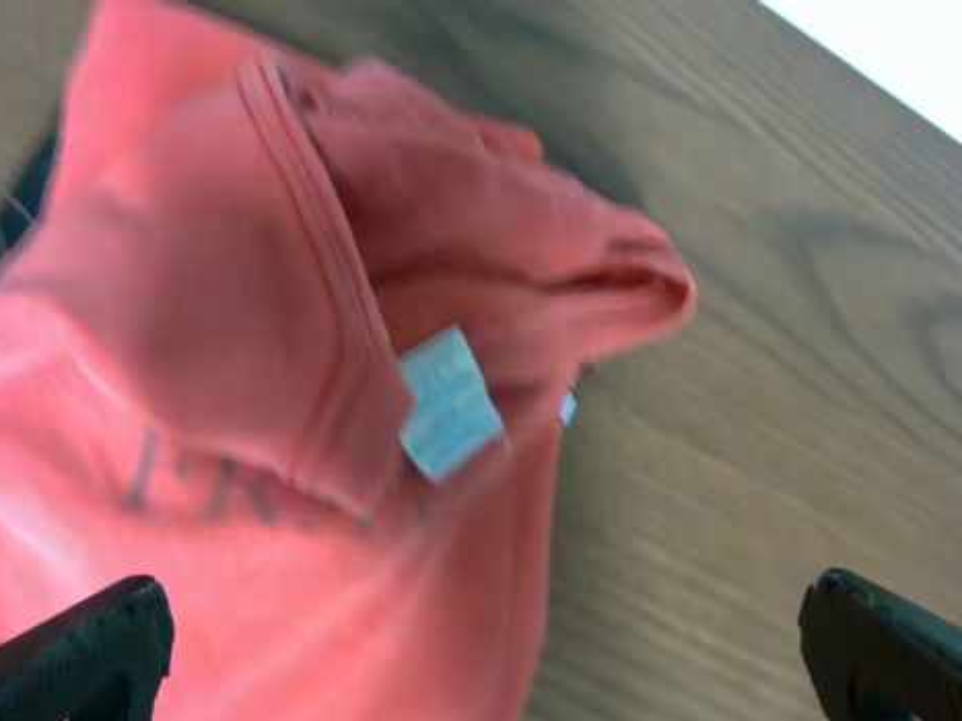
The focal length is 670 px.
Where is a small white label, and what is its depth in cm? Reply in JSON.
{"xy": [454, 425], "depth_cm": 20.4}
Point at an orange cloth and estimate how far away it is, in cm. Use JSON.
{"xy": [147, 423], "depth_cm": 16.1}
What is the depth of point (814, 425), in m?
0.320
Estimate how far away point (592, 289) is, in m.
0.234
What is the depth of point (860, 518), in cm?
32.5
